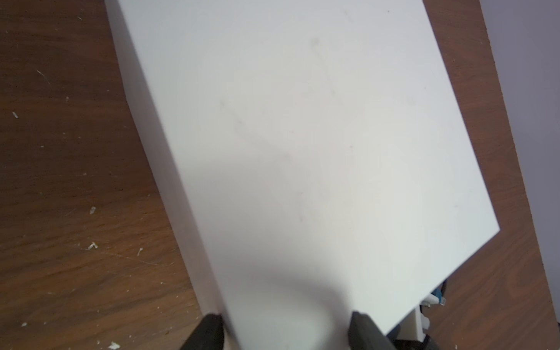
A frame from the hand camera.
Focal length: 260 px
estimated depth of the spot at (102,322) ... 0.181 m
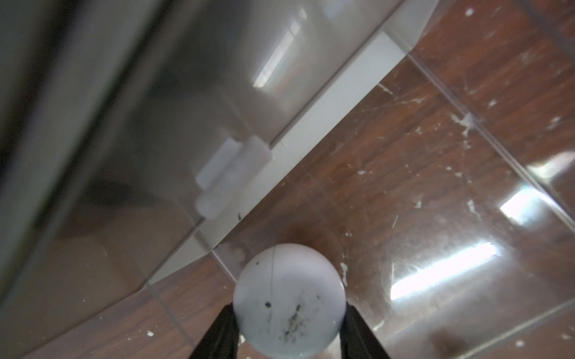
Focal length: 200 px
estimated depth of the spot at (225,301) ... 0.133 m
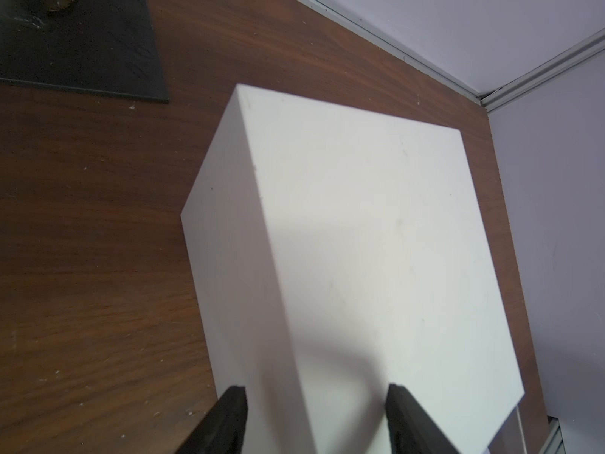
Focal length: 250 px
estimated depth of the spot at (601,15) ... 0.444 m
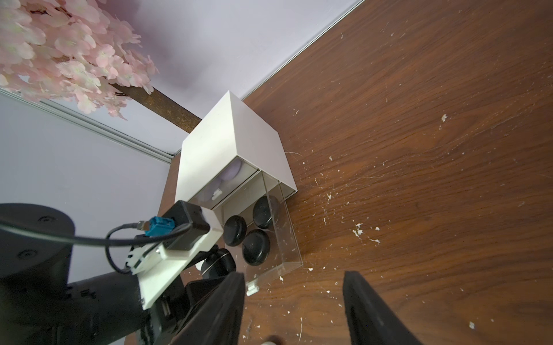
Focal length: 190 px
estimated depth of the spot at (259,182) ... 0.319 m
